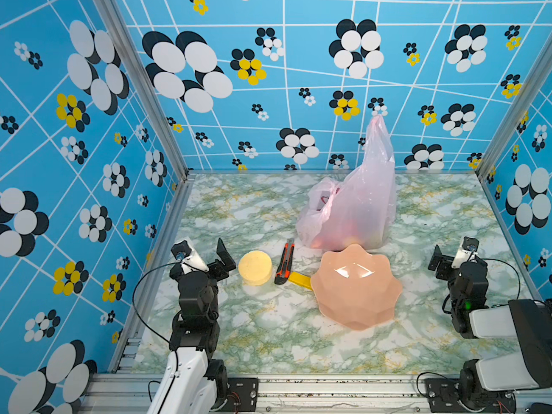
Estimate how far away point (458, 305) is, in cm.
72.2
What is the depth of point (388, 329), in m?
0.854
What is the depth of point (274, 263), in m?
0.983
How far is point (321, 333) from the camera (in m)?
0.850
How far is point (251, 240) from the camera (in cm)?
104.0
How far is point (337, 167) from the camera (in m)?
1.263
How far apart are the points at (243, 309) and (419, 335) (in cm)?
49.2
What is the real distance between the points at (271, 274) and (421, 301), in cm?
44.7
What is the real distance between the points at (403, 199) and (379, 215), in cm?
24.7
